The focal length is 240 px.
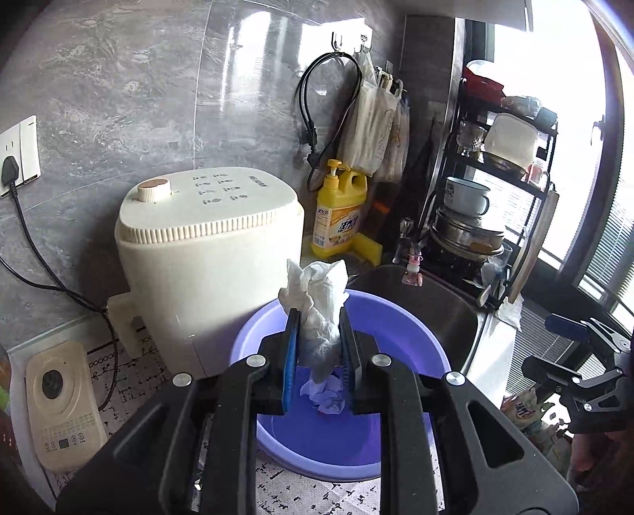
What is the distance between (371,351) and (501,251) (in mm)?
666

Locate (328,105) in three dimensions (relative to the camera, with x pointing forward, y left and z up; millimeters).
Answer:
(470, -26, 329)

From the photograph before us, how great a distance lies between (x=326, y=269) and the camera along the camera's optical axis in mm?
128

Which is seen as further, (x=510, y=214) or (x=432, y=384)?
(x=510, y=214)

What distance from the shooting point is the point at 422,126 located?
587mm

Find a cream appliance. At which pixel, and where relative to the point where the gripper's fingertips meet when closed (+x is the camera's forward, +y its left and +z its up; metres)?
[206, 246], offset (0.042, 0.083, 0.041)

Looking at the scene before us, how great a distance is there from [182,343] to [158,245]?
0.112 metres

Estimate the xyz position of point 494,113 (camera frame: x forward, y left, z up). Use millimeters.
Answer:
(440, -476, 377)

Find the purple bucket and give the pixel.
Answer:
(360, 439)

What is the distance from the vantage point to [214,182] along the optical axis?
26.0cm

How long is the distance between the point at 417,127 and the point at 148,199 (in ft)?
2.238

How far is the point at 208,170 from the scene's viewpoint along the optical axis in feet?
1.002

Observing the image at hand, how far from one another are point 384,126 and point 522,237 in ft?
1.815

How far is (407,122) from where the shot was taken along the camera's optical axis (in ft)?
1.856

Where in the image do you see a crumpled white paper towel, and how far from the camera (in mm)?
(317, 301), 118 mm

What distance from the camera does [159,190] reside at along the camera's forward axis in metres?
0.200

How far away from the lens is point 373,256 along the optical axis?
61.7cm

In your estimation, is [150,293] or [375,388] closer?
[375,388]

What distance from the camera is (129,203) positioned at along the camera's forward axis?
18.9cm

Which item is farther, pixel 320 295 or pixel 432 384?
pixel 320 295
